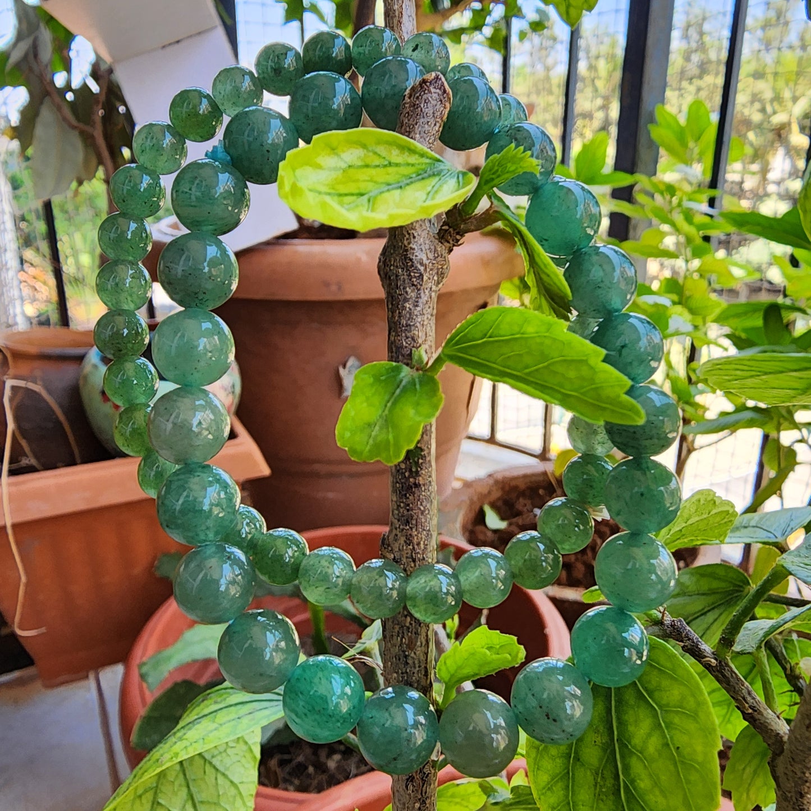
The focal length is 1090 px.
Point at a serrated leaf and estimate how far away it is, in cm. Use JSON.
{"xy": [541, 363], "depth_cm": 11.7}
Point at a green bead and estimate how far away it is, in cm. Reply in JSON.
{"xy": [322, 699], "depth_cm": 13.2}
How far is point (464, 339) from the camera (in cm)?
12.5
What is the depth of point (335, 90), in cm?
13.7
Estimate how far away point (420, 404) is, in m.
0.13
